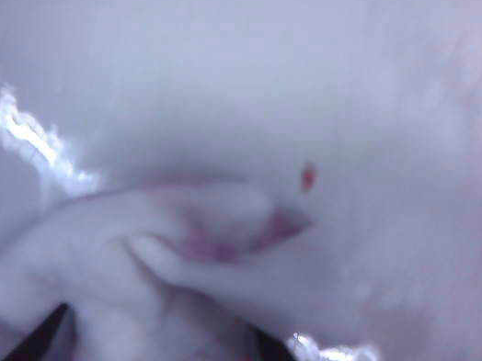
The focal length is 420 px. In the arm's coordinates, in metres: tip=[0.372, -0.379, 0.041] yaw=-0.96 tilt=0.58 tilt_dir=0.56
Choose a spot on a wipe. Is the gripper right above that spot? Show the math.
Wipe: pixel (173, 260)
Spot straight below the gripper: (157, 308)
Gap right in the image: about 0.004 m
Gap up in the image: about 0.011 m
Image right, in the arm's axes = (cos(yaw), sin(yaw)) = (cos(-0.96), sin(-0.96)) = (0.574, -0.819)
Image up, in the arm's axes = (-sin(yaw), cos(yaw)) = (0.819, 0.574)
Move = gap right * image right + gap up * image up = 0.004 * (0.574, -0.819) + 0.011 * (0.819, 0.574) = (0.011, 0.003) m
Target = tip + move = (0.372, -0.379) + (0.011, 0.003) = (0.383, -0.376) m
Length of the move = sqrt(0.011^2 + 0.003^2) = 0.011 m
Lined up (within 0.02 m)? 0.011 < 0.02, so yes
